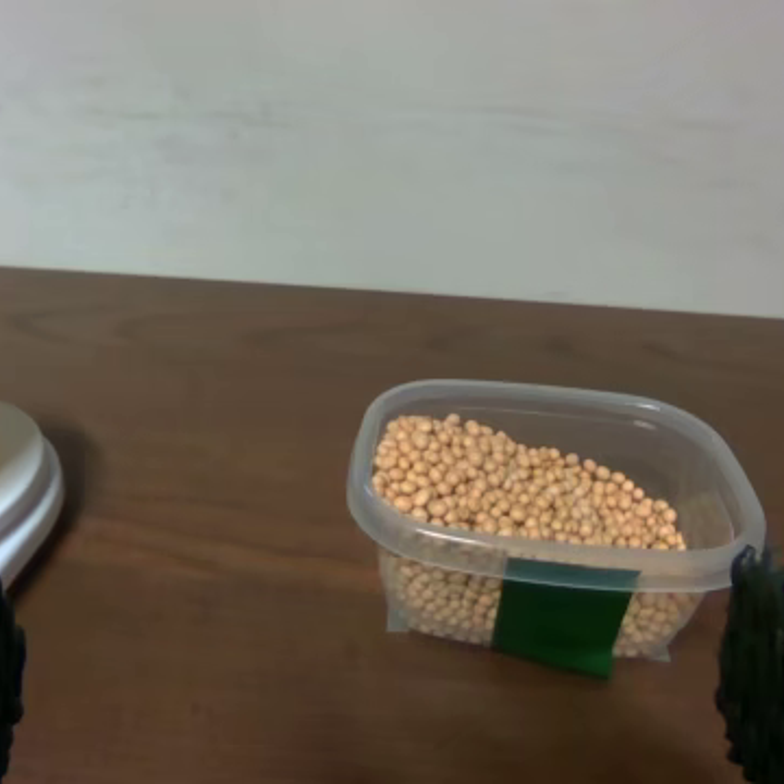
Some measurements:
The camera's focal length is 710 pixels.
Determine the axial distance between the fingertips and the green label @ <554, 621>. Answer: 13.4 centimetres
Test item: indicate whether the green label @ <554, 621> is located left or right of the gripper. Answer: Right
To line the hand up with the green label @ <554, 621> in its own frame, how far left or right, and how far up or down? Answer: Right: 7.3 centimetres, down: 11.9 centimetres
